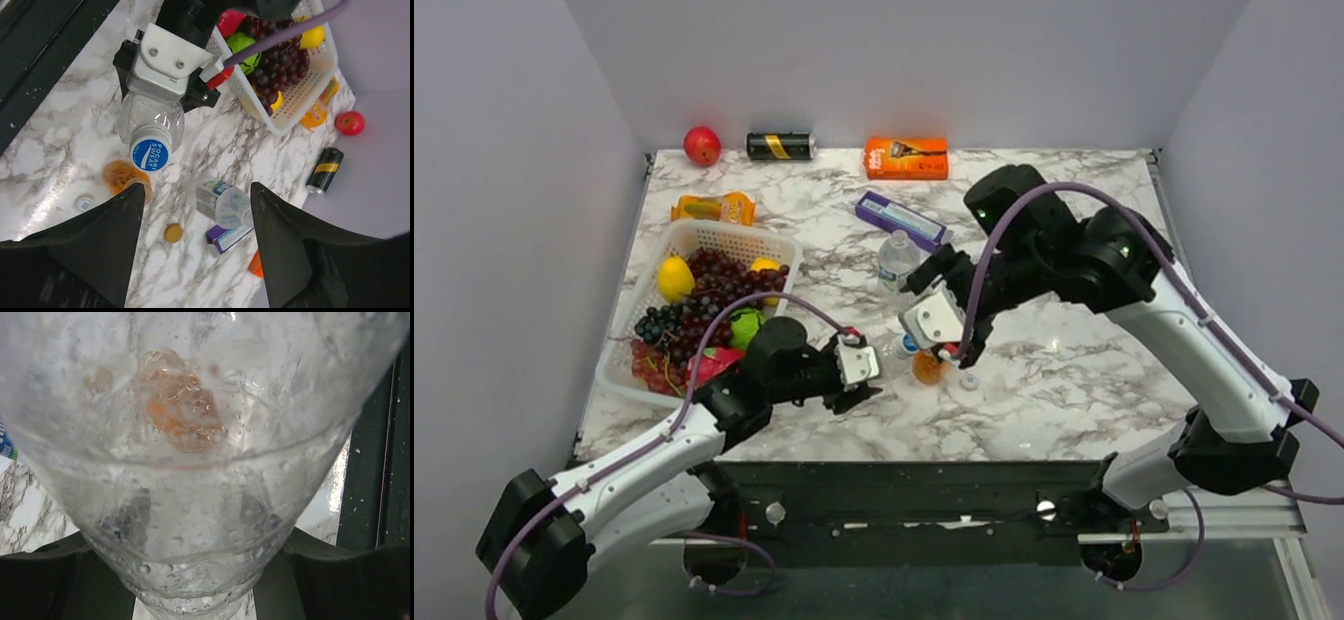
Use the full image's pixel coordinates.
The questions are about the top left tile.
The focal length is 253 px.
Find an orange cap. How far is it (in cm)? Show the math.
Location: (172, 232)
Edges: (173, 223), (173, 243)
Apparent span = 243 - 223 = 20 px
Actual span ≈ 4.3 cm
Depth = focal length * actual span / apparent span = 253 * 4.3 / 20 = 54.4 cm
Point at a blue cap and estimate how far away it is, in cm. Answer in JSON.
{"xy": [151, 155], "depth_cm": 17.8}
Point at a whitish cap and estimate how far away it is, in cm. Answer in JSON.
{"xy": [83, 204], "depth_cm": 42.5}
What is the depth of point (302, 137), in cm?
72.4
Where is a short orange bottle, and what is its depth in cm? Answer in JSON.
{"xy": [125, 179], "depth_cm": 37.8}
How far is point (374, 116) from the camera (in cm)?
76.9
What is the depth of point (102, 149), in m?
0.435
